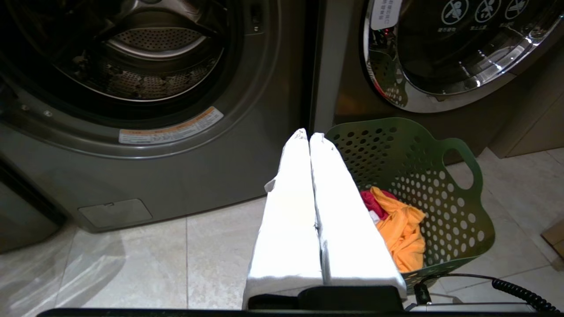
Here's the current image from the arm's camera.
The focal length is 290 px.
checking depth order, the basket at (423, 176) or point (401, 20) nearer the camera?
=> Point (401, 20).
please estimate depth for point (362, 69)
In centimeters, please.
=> Approx. 64.3cm.
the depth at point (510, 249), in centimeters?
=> Approx. 83.6cm.
